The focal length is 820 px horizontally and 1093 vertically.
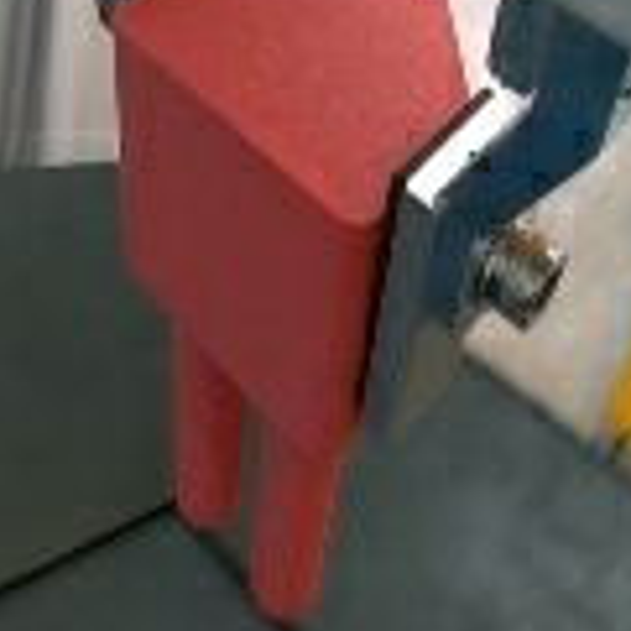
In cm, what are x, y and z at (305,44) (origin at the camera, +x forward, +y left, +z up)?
(13.4, 0.2, 3.2)

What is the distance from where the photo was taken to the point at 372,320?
0.400ft

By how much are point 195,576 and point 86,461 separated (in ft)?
0.336

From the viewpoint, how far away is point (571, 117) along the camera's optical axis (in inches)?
3.87

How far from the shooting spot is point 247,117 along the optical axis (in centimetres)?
12.1

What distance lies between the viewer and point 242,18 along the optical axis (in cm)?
13.5

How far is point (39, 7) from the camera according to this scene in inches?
38.85

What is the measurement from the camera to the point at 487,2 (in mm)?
693

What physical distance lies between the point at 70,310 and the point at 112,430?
0.072 metres

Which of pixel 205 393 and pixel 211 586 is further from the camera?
pixel 211 586

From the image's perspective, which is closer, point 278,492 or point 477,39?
point 278,492

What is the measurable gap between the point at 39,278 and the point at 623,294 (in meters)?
0.436

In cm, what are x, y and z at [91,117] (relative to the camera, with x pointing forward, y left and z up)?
(99.1, 27.3, 18.0)

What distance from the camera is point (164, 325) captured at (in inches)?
25.39

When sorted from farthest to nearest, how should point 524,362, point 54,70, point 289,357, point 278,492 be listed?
point 54,70, point 524,362, point 278,492, point 289,357

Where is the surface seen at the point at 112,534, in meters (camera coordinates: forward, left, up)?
(0.580, 0.149, -0.120)

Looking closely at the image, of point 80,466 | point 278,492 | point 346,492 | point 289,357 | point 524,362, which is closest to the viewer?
point 289,357

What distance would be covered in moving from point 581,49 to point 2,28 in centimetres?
103.0

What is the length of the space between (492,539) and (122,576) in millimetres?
258

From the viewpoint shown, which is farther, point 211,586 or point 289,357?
point 211,586

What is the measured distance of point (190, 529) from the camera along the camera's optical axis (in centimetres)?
62.5

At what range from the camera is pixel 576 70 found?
9.6cm

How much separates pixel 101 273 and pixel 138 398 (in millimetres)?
76
